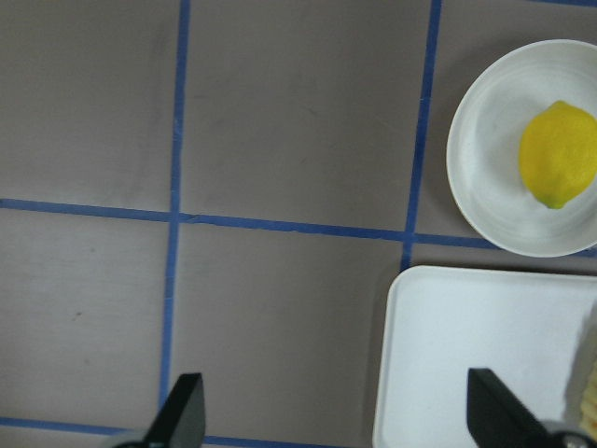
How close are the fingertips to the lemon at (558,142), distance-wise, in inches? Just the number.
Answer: 12.8
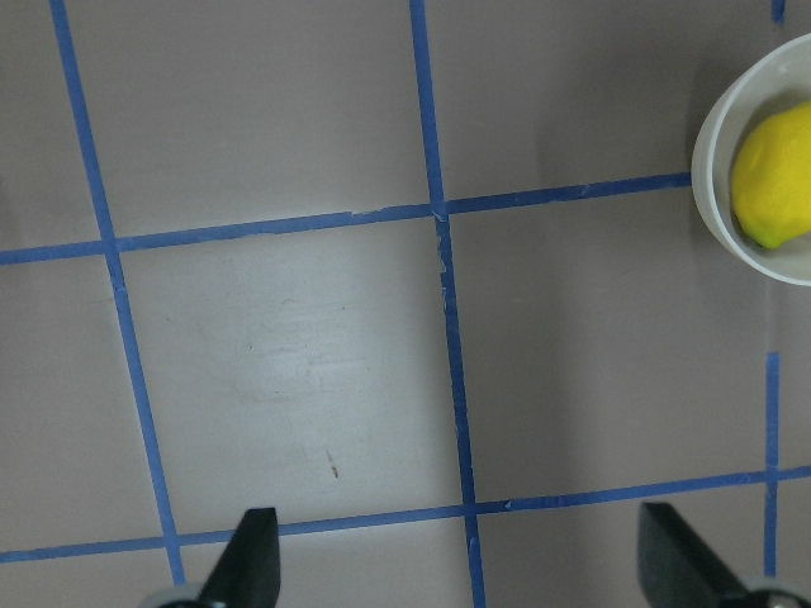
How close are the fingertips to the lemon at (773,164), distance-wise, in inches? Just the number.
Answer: 13.1
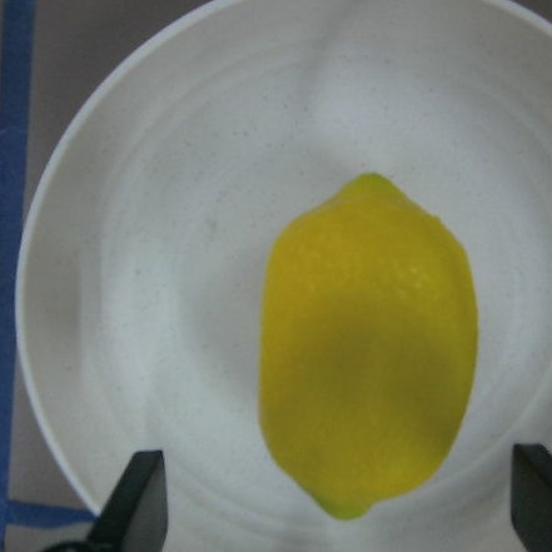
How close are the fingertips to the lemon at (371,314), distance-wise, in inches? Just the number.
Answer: 1.9
